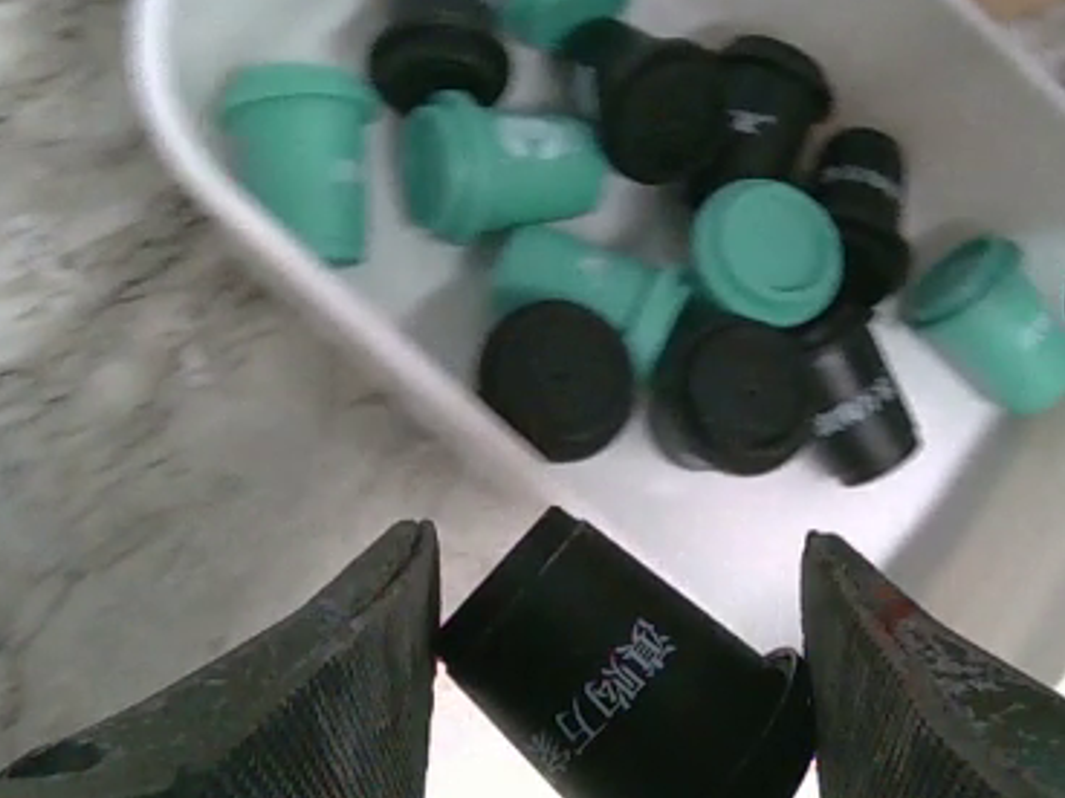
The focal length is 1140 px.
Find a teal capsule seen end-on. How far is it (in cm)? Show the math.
Location: (973, 305)
Opposite edges: (959, 370), (1037, 292)
Apparent size = √((1037 − 959)² + (370 − 292)²) = 110 px
Real size ≈ 2.9 cm
Distance = focal length × real size ÷ apparent size = 1140 × 2.9 ÷ 110 = 30.1 cm
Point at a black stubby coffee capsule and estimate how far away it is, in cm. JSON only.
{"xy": [672, 732], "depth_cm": 13.0}
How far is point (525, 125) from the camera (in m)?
0.27
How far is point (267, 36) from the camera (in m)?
0.27
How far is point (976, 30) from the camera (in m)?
0.28
